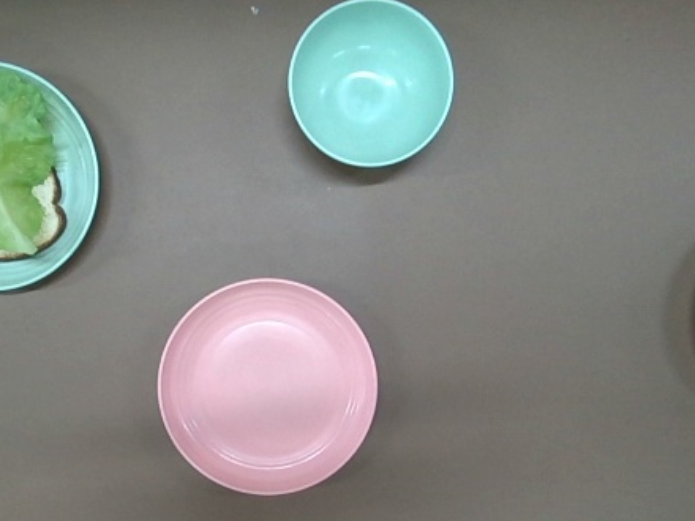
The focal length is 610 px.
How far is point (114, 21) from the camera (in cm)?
54.9
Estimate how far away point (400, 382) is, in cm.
57.5
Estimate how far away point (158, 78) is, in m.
0.552
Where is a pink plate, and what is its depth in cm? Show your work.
Pixel: (267, 381)
Opposite edges: (158, 386), (376, 386)
Size in pixels = 376 - 158 = 218 px
Actual size ~ 19.7 cm
Depth = focal length * actual size / size in pixels = 610 * 19.7 / 218 = 55.1 cm
